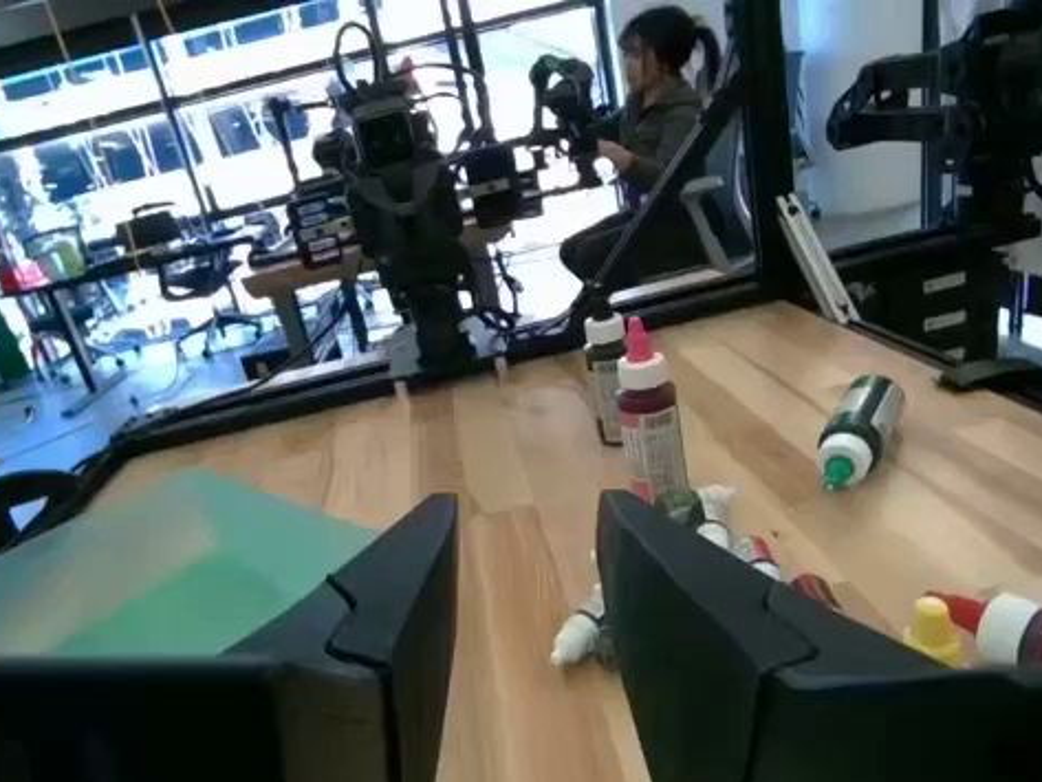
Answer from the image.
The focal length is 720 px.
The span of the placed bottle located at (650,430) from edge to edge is 34 millimetres.
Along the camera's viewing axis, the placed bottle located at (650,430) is 415 millimetres out.
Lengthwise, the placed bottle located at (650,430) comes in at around 107 millimetres.
